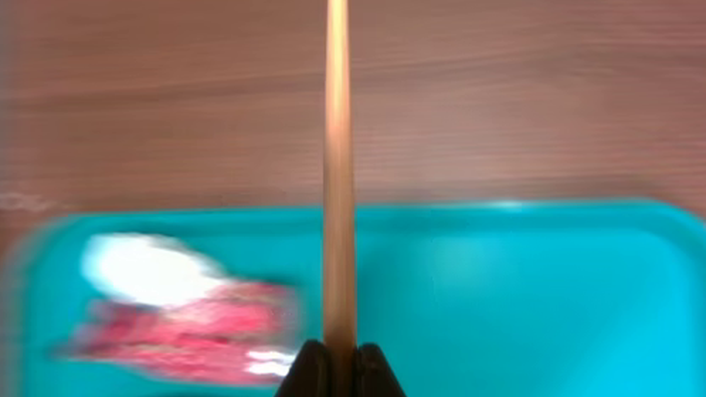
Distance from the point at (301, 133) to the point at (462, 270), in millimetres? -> 127
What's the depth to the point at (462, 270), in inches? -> 10.5
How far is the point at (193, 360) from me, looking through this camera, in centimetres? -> 25.1
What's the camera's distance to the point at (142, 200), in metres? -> 0.292
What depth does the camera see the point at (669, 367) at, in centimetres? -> 25.1
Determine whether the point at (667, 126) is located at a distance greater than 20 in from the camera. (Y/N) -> N.
